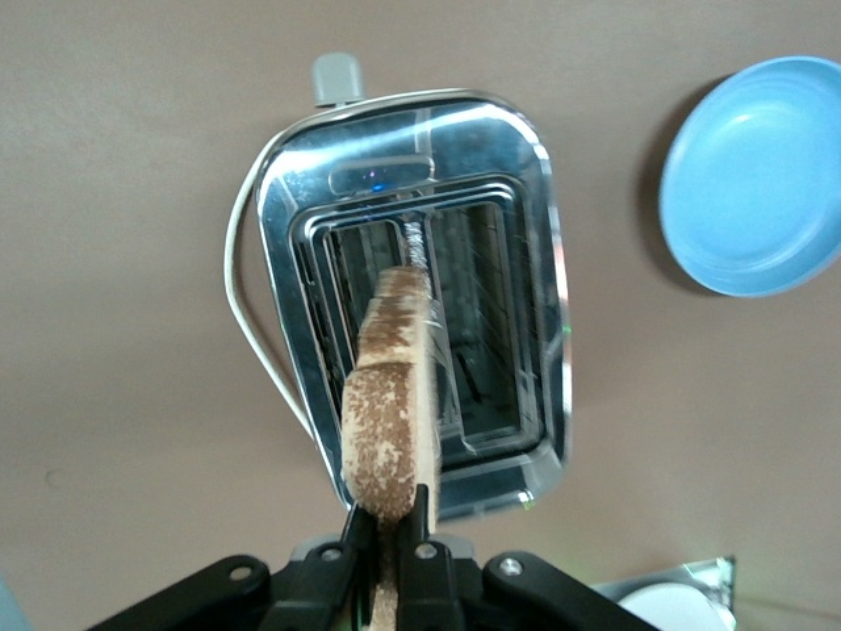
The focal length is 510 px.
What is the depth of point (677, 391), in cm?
51.4
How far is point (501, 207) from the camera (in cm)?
25.6
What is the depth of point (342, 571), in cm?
11.2
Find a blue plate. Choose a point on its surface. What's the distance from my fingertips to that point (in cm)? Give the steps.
Where the fingertips would meet: pixel (392, 513), depth ~ 16.4 cm
Blue plate: pixel (762, 178), depth ~ 44.4 cm
Ahead = object depth - fingertip depth = 44.4 - 16.4 = 28.0 cm
Right of the fingertips ~ 30.8 cm
Down from the fingertips ~ -18.8 cm
Distance = sqrt(ahead**2 + right**2 + down**2) = sqrt(28.0**2 + 30.8**2 + (-18.8)**2) = 45.7 cm
